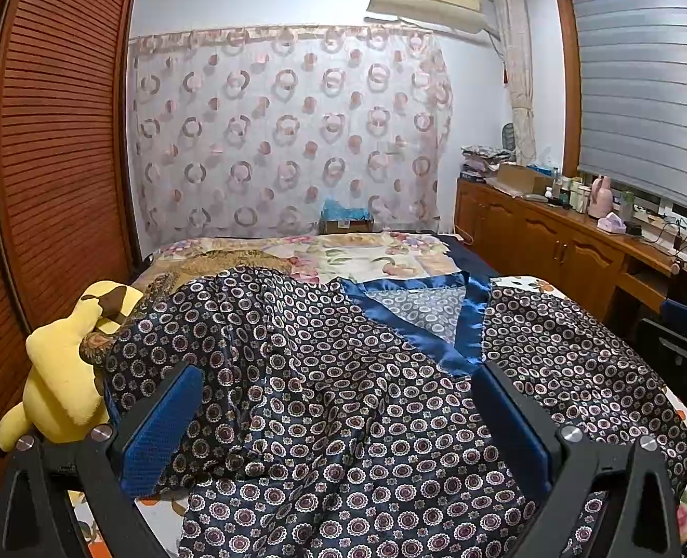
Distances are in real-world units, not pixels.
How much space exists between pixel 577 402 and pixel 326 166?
6.607 ft

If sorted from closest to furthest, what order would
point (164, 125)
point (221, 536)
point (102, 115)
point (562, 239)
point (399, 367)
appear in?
1. point (221, 536)
2. point (399, 367)
3. point (102, 115)
4. point (562, 239)
5. point (164, 125)

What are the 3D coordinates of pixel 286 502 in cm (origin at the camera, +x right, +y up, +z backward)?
(-4.1, -16.3, -19.1)

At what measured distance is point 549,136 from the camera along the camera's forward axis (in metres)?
1.655

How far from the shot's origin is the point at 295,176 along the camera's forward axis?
79.74 inches

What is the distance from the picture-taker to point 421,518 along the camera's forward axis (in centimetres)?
17.9

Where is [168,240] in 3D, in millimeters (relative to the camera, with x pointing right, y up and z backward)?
(-1235, 269, -2019)

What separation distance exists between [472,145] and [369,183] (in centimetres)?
85.7

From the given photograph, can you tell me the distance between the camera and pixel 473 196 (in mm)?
2072

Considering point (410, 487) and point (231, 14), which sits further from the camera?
point (231, 14)

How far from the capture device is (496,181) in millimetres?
1867

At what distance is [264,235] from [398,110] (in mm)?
1260

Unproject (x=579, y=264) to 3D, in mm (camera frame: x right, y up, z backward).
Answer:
(1101, 67, -1201)

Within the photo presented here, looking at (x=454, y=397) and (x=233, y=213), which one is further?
(x=233, y=213)

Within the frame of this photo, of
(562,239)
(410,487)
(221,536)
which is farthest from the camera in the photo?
(562,239)

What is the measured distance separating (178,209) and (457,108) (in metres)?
2.095

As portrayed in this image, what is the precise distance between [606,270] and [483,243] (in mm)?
993

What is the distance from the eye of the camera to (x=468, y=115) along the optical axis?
6.633 feet

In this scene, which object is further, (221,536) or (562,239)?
(562,239)

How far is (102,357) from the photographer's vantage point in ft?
0.790

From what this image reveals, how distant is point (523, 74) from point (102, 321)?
256.0 centimetres

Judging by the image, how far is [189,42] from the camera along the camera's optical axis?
1486 millimetres

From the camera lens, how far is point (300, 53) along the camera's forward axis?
1679mm
